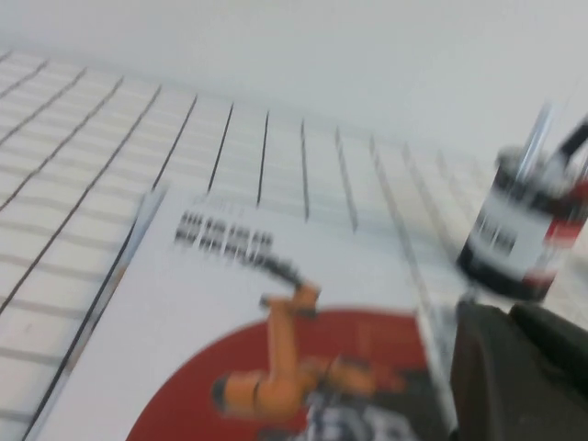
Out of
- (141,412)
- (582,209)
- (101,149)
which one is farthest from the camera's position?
(101,149)

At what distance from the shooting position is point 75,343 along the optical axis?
0.322 metres

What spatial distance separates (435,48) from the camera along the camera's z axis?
0.711 meters

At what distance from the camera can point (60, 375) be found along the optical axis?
0.300m

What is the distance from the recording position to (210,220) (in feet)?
1.521

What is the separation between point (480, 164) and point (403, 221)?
0.263 meters

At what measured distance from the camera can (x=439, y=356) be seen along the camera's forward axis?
0.388m

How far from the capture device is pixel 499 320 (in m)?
0.103

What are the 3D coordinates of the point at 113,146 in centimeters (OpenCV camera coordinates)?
(-17.2, -8.0, 54.9)

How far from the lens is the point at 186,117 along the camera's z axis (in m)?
0.663

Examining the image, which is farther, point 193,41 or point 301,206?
point 193,41

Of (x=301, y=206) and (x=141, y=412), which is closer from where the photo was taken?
(x=141, y=412)

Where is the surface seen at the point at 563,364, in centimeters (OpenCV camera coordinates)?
(4.3, 2.1, 8.8)

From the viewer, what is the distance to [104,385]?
0.296 meters

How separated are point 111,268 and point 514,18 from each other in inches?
22.80

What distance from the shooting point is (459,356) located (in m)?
0.111

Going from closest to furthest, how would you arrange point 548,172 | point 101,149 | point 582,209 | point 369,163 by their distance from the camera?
1. point 582,209
2. point 548,172
3. point 101,149
4. point 369,163

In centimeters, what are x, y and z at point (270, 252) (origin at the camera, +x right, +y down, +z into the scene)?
(-1.4, 1.9, 44.8)

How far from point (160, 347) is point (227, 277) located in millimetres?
87

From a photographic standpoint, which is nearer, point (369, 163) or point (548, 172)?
point (548, 172)

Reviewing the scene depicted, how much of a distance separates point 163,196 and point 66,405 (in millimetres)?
235

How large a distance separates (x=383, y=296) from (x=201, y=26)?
1.456 ft

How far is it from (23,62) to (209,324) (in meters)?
0.507
